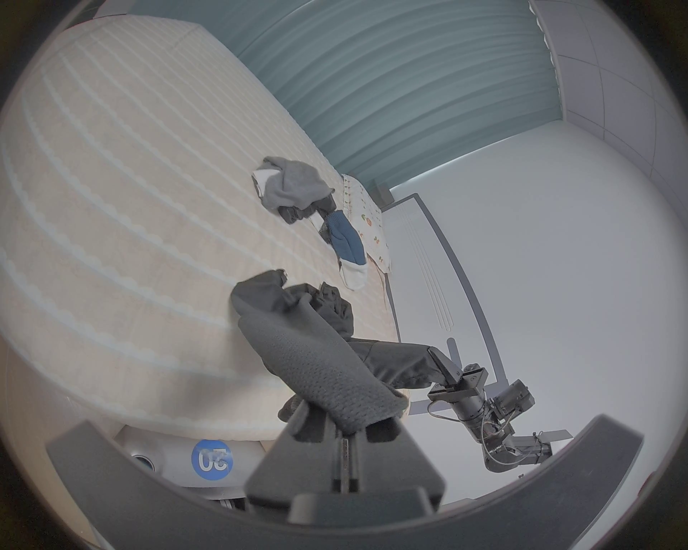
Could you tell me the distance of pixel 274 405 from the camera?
0.871 feet

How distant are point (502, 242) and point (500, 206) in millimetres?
317

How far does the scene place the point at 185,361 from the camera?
184 mm

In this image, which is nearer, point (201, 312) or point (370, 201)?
point (201, 312)

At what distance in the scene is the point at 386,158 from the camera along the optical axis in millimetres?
1485

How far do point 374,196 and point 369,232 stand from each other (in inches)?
32.80

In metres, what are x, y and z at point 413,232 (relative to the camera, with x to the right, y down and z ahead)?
(0.488, -0.295, 1.225)

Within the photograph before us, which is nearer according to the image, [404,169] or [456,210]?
[456,210]

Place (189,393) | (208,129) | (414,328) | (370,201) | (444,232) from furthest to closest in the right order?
(370,201) → (444,232) → (414,328) → (208,129) → (189,393)

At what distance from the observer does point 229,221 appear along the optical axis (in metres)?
0.331

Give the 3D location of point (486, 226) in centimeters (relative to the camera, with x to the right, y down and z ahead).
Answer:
(86.8, -29.0, 93.5)

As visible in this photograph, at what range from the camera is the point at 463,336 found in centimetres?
72.6

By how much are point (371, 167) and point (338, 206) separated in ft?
3.054

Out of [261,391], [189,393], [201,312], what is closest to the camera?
[189,393]

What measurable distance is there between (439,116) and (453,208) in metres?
0.839

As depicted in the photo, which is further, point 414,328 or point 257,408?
point 414,328

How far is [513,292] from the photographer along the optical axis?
68.3 centimetres

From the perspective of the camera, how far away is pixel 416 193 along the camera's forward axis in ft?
4.662

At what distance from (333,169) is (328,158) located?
14.89 inches

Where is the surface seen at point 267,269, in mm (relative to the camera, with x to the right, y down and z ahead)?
(-162, -10, 384)

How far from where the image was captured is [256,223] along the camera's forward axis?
39.8cm

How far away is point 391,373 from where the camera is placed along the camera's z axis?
0.884 feet

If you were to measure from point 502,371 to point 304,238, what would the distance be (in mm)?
916
